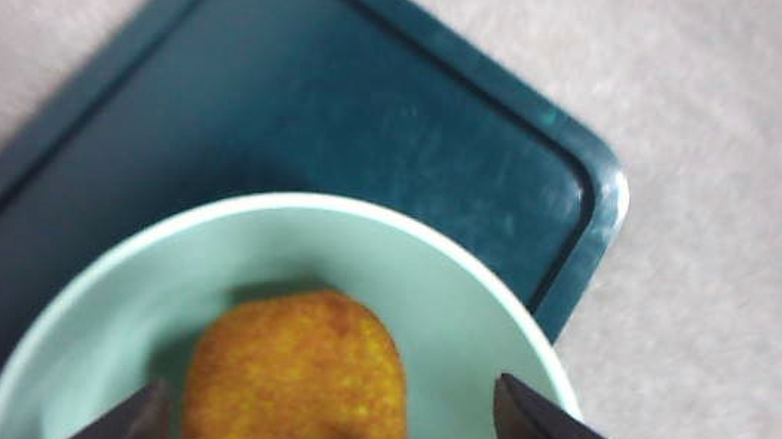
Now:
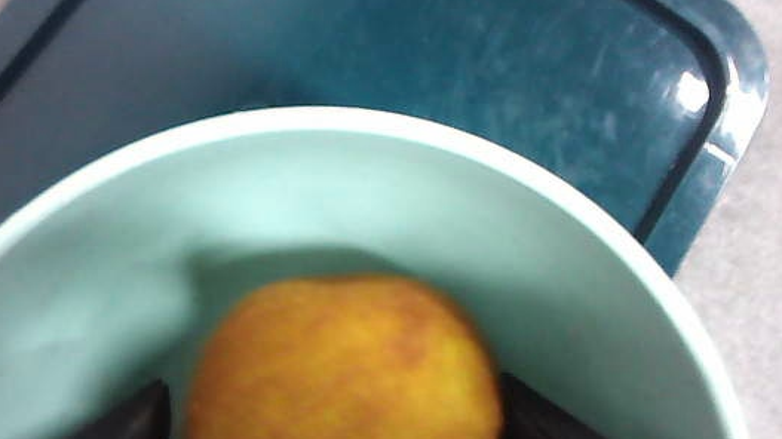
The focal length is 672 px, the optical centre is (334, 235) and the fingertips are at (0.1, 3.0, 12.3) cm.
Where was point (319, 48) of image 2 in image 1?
[292, 151]
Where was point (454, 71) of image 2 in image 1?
[394, 176]
